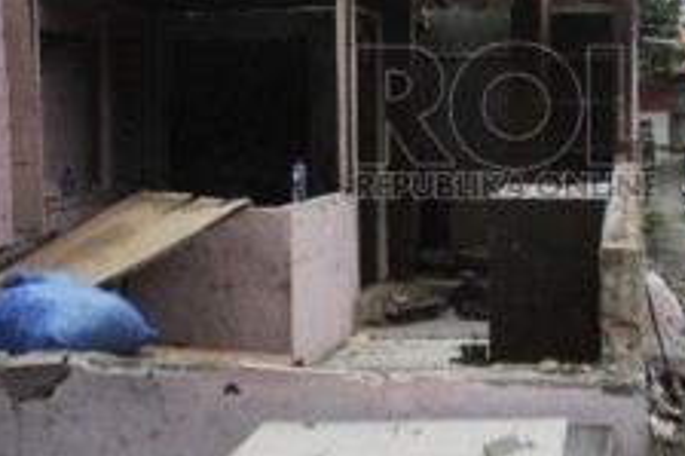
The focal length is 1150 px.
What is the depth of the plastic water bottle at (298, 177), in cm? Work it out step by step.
Edge pixels: (299, 158), (299, 201)
Real size ≈ 32.4 cm
Apparent size = 201 − 158 = 43 px
Depth = focal length × real size / apparent size = 1150 × 32.4 / 43 = 866.5 cm
